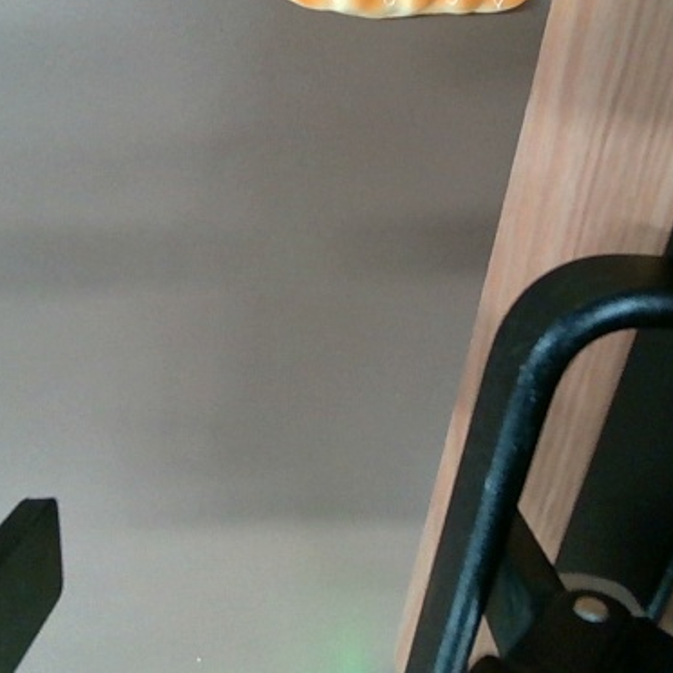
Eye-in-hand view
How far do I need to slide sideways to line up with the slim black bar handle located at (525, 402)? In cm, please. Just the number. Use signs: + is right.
4.5
